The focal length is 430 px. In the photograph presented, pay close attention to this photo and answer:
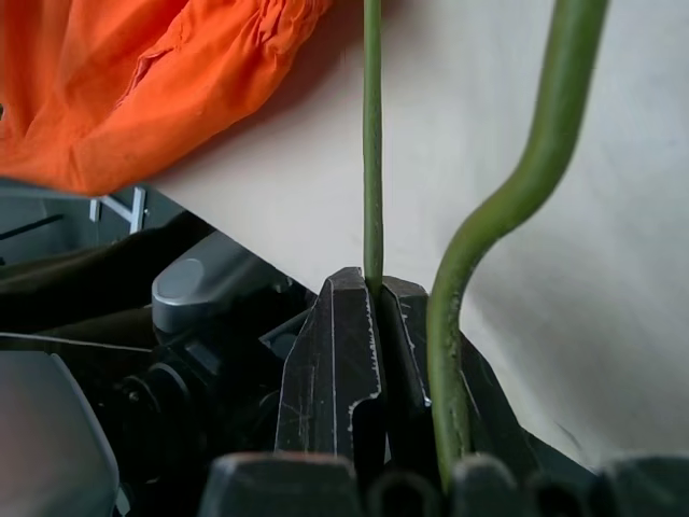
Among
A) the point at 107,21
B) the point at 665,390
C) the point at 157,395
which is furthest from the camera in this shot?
the point at 157,395

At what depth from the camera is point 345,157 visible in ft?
0.534

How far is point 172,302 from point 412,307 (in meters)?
0.391

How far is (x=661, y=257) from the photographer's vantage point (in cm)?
10.7

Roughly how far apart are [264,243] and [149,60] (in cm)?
10.1

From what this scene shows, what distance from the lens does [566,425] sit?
0.406ft

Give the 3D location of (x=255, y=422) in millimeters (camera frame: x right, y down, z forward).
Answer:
(-64, 127, 324)

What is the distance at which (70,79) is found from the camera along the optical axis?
249mm

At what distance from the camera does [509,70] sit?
0.410ft

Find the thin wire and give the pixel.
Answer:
(373, 139)

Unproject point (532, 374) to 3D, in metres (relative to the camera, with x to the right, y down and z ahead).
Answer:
(0.058, 0.035, 0.128)

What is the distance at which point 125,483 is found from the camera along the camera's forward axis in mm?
277

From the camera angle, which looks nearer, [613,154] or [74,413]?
[613,154]

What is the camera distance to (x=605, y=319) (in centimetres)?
11.5

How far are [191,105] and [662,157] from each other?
0.163 m

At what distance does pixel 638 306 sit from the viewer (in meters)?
0.110

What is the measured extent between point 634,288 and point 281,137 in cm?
13.7

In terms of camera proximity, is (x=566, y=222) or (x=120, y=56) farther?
(x=120, y=56)
